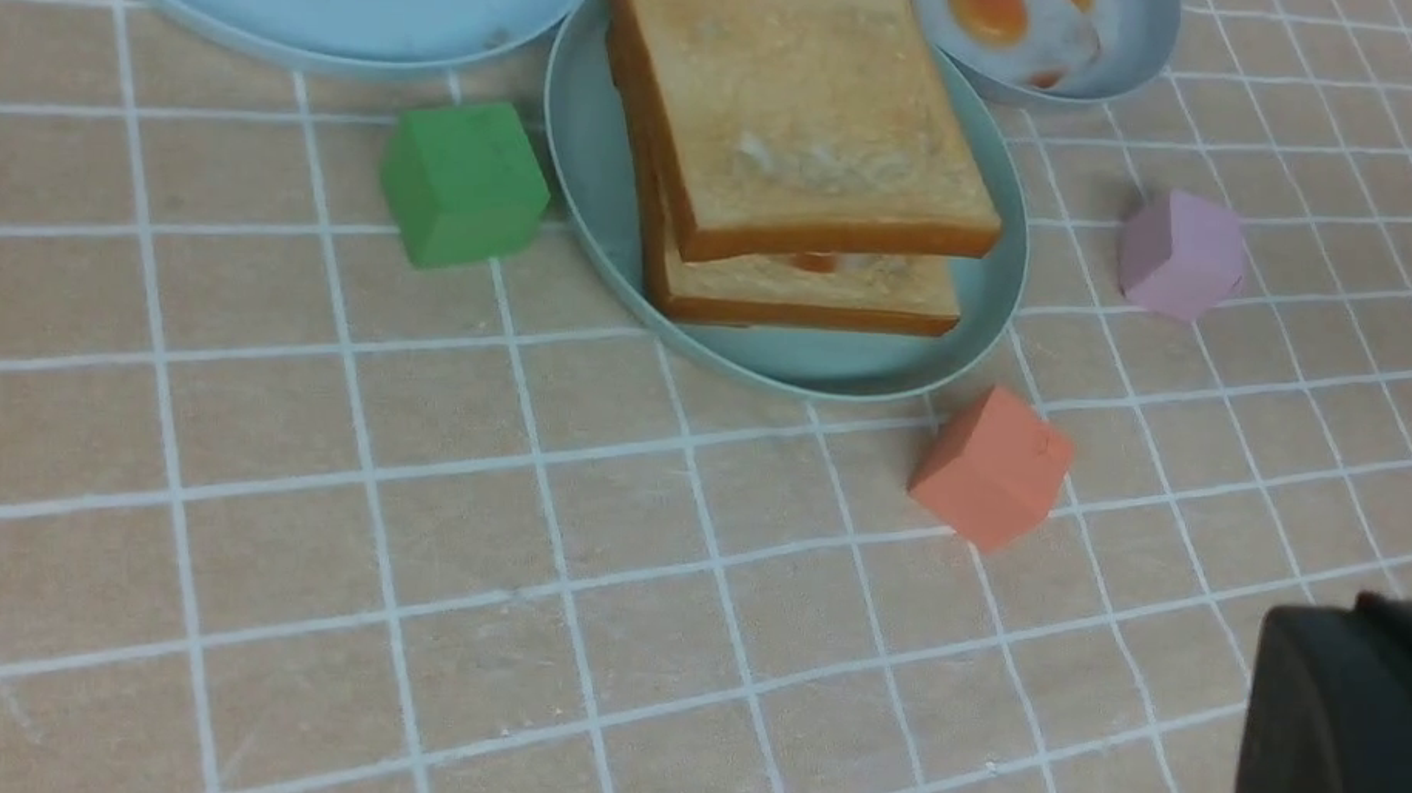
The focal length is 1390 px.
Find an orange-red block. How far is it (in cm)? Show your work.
Position in the image: (994, 466)
Opposite edges: (953, 526), (1037, 416)
Size in the image = √((1037 − 953)² + (526 − 416)²) = 138 px
Real size ≈ 4.6 cm
Depth = focal length × real size ÷ size in the image = 1390 × 4.6 ÷ 138 = 46.3 cm
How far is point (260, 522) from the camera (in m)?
0.370
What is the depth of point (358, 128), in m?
0.438
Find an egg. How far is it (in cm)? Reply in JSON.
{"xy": [994, 16], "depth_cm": 58.3}
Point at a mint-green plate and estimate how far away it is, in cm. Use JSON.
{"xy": [817, 363], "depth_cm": 47.6}
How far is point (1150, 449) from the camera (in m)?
0.531
